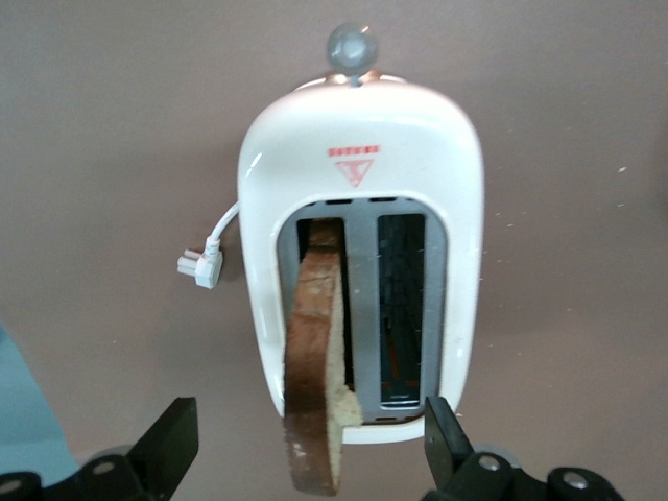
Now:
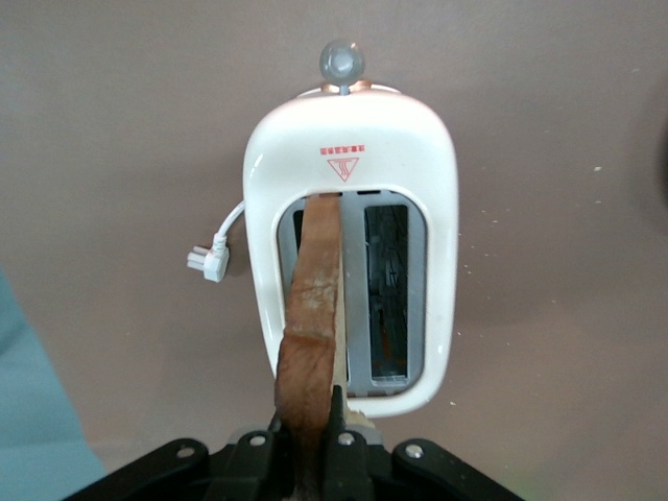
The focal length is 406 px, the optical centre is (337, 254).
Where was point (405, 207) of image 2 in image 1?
[422, 216]
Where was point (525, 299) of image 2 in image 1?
[538, 306]
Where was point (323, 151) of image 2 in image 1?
[331, 152]
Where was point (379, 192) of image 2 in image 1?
[394, 199]
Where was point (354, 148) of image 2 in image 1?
[367, 149]
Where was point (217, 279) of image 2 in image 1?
[210, 285]
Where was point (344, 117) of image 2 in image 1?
[357, 112]
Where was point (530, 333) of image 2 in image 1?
[543, 342]
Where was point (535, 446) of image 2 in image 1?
[544, 457]
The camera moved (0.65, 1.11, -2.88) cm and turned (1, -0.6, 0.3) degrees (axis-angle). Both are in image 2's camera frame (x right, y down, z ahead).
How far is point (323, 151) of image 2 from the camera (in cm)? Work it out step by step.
Match in image 1: (331, 152)
Lens distortion: small
Corrected for the turn = (331, 152) rotated by (-1, 0.6, -0.3) degrees = (335, 160)
Shift in x = 335 - 323 = 12 px
Pixels from centre = 335 - 337 = -2 px
Depth = (focal length * move right - pixels from centre * move ahead) / shift = (406 * 0.65 - (-2) * (-2.88)) / 12 = (263.9 - 5.76) / 12 = 258.14 / 12 = 21.5 cm
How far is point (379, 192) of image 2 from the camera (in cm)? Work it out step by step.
Match in image 1: (394, 199)
Lens distortion: small
Corrected for the turn = (394, 199) rotated by (-1, 0.6, -0.3) degrees = (398, 206)
Shift in x = 398 - 379 = 19 px
Pixels from centre = 398 - 337 = 61 px
Depth = (focal length * move right - pixels from centre * move ahead) / shift = (406 * 0.65 - 61 * (-2.88)) / 19 = (263.9 - (-175.68)) / 19 = 439.58 / 19 = 23.1 cm
